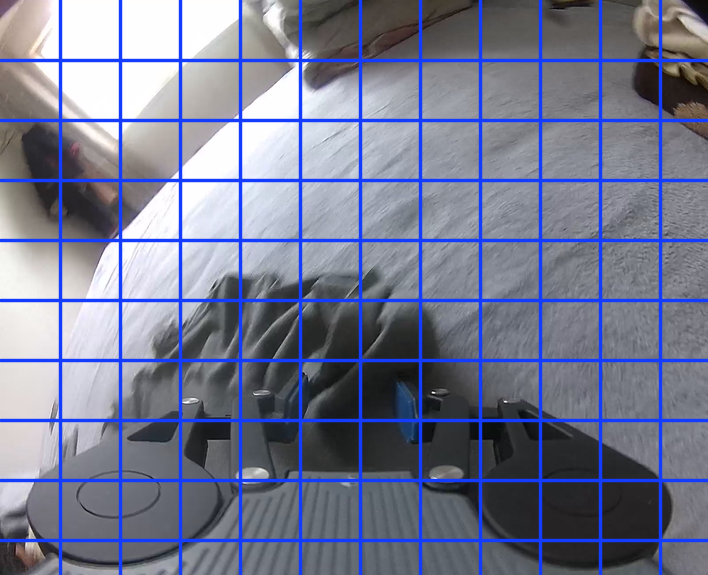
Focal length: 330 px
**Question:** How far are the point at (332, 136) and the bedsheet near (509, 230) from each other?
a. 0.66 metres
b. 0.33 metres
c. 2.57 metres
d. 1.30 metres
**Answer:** b

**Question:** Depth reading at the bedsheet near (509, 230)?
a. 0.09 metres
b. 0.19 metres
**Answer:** b

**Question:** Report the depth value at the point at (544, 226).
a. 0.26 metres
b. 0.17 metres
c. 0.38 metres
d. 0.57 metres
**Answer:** b

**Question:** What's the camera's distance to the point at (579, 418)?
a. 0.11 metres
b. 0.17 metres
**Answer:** a

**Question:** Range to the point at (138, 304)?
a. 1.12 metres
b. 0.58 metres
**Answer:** b

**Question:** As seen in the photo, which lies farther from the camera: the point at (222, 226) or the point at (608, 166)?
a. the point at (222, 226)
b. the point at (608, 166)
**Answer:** a

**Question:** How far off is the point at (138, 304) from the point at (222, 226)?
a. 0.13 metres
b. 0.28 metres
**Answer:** b

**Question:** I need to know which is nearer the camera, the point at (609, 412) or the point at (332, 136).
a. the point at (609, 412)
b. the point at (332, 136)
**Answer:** a

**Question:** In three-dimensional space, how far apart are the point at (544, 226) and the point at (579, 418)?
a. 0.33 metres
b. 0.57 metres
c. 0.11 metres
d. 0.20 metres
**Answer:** c

